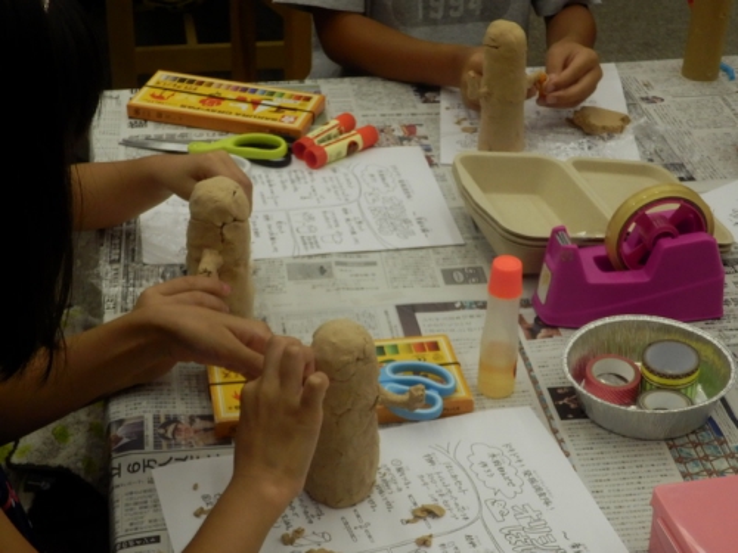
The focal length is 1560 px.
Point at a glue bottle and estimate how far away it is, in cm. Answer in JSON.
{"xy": [501, 329], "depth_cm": 119.9}
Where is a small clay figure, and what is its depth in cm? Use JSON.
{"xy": [349, 415], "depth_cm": 109.2}
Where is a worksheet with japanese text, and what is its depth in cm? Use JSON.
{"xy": [326, 208], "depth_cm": 144.6}
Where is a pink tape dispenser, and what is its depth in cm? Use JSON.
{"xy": [636, 264], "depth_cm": 129.4}
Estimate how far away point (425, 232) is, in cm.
141.4
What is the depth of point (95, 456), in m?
1.442
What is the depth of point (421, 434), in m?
1.171
